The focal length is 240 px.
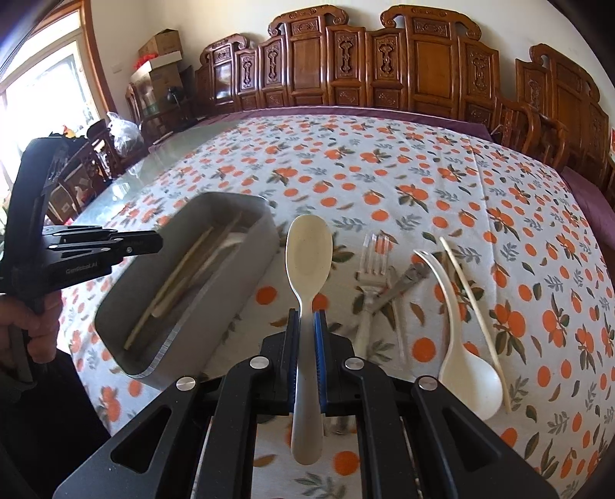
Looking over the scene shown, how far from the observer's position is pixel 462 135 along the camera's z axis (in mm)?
440

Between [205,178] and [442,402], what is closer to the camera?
[442,402]

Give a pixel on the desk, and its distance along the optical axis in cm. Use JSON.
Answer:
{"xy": [423, 172], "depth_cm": 32.8}

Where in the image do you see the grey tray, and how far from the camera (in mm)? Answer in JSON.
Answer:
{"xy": [246, 245], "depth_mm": 199}

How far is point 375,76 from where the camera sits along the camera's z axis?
91.7 cm

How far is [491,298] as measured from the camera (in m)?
0.18

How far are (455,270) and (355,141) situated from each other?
0.35 meters

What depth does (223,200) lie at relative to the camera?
26.8 centimetres

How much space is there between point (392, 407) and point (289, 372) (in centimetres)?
3.7

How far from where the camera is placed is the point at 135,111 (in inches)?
50.86

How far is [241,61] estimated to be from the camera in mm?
1176

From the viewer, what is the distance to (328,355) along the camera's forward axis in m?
0.08

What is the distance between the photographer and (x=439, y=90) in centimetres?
80.0

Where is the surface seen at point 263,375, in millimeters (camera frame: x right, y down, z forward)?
(-15, 40, 72)

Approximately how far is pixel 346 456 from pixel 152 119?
204.4 cm

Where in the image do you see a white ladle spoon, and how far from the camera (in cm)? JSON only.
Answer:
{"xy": [461, 345], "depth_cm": 14.9}

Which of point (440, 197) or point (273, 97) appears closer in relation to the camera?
point (440, 197)

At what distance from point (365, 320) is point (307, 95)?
4.609 ft

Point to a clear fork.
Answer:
(371, 268)

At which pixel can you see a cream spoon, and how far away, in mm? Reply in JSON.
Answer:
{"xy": [308, 250], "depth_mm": 152}

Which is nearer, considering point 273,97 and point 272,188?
point 272,188

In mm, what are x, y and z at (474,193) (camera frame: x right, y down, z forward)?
(255, -100, 283)
